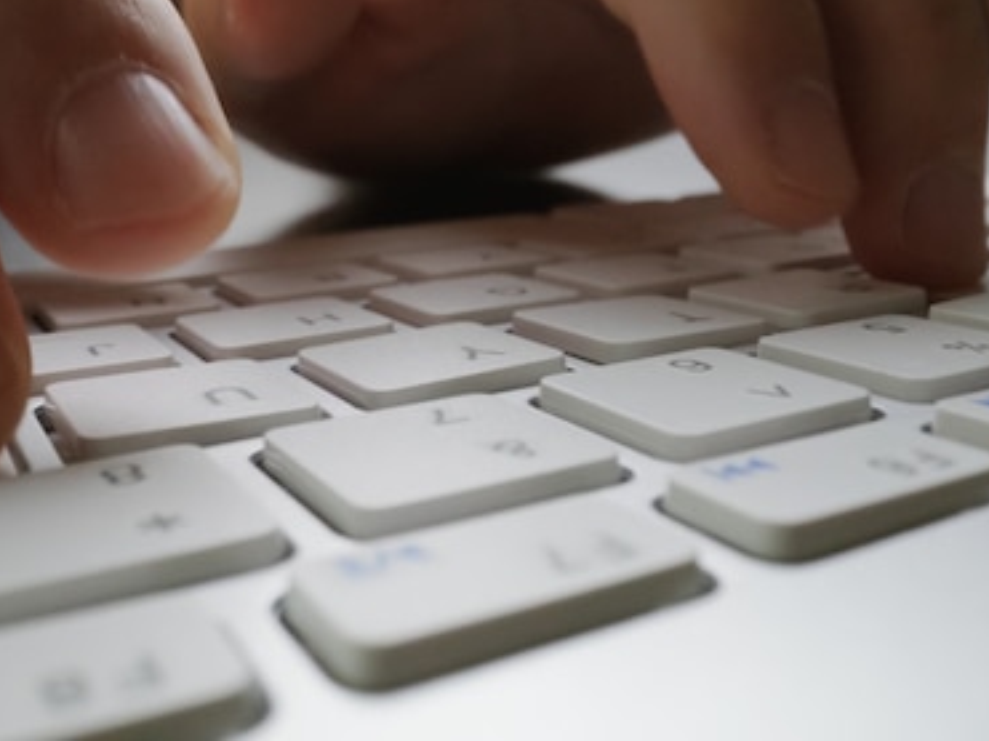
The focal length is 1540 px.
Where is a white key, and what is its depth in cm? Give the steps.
Pixel: (486, 590)
Edges: (294, 627), (689, 547)
Size in pixels = √((689 − 294)² + (627 − 547)²) = 403 px
Actual size ≈ 1.5 cm
Distance = focal length × actual size / size in pixels = 1540 × 1.5 / 403 = 5.7 cm
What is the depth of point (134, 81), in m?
0.081
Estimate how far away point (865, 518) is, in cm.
6.4
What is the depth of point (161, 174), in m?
0.078
